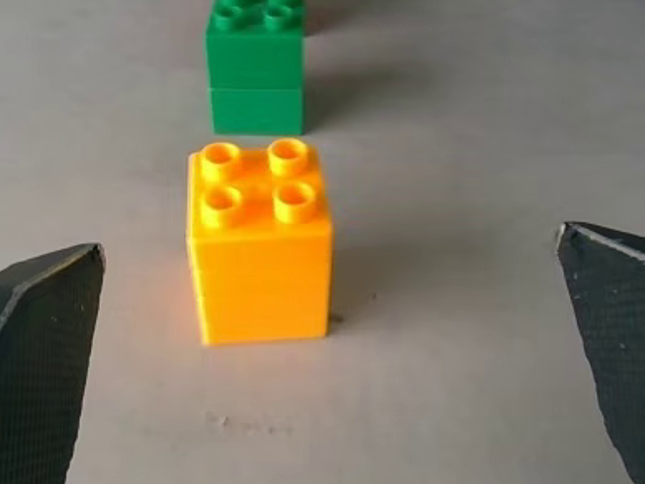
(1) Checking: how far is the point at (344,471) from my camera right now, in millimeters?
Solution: I'd estimate 138 millimeters.
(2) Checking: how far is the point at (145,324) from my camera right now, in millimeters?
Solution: I'd estimate 163 millimeters.
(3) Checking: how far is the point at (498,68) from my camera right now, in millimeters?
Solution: I'd estimate 256 millimeters.
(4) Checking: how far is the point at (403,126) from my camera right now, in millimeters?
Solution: I'd estimate 228 millimeters.
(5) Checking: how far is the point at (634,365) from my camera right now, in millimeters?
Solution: I'd estimate 86 millimeters.
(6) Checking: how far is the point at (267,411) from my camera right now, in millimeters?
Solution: I'd estimate 147 millimeters.
